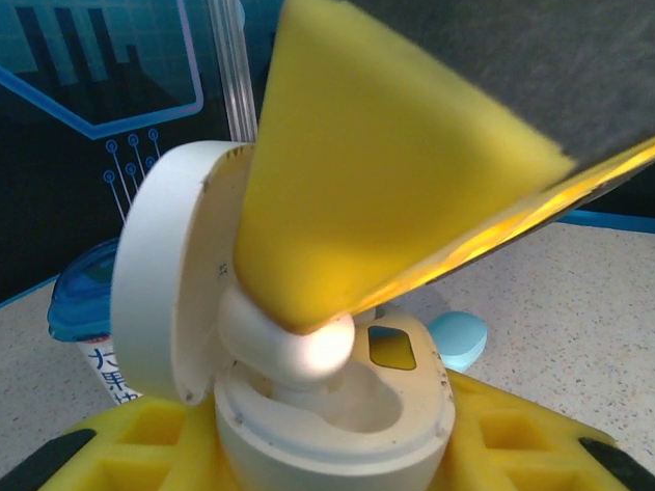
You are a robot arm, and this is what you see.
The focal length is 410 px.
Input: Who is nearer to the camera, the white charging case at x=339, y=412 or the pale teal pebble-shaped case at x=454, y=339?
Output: The white charging case is in front.
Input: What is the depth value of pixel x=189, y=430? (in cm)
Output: The camera is 6.1 centimeters from pixel x=189, y=430.
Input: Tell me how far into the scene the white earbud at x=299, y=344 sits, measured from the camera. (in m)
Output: That's 0.056 meters.
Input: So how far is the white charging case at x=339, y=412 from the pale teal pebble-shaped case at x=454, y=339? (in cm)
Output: ~26.8 centimeters
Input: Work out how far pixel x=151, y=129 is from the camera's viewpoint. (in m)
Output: 0.619 meters from the camera.
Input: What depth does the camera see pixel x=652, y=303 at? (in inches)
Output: Somewhere near 14.2 inches.
